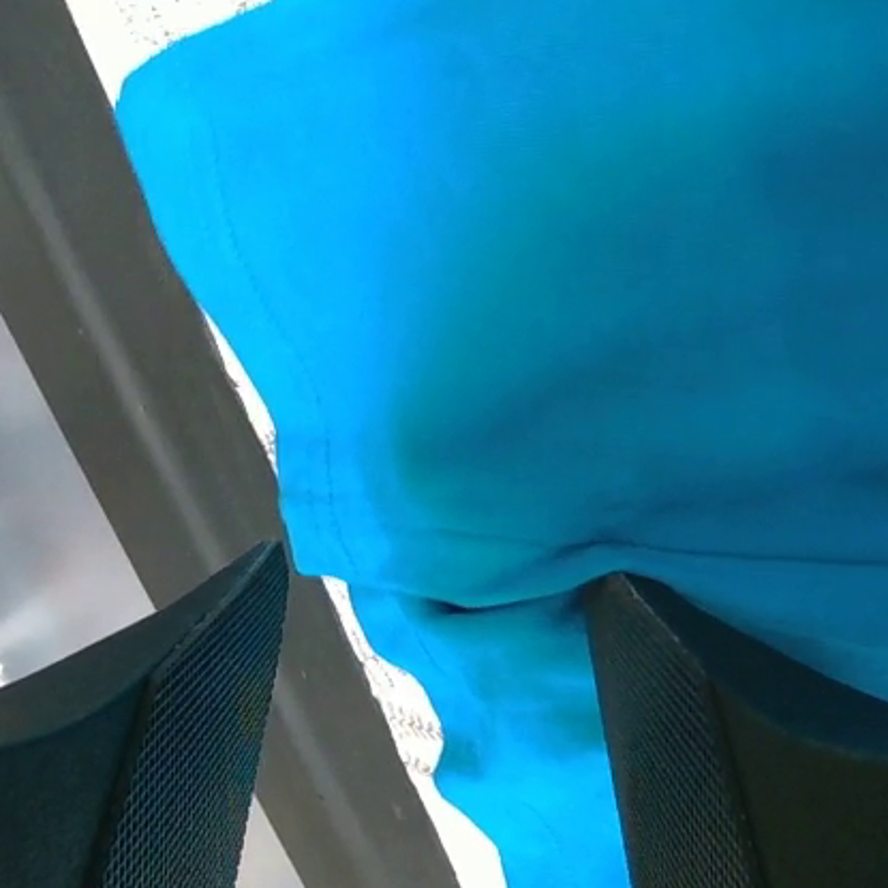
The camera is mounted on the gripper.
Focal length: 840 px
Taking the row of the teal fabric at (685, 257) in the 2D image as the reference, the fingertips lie below it.
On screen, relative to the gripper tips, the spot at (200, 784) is lower.
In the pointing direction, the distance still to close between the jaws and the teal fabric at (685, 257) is 1 cm.
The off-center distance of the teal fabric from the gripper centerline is 3 cm to the right.
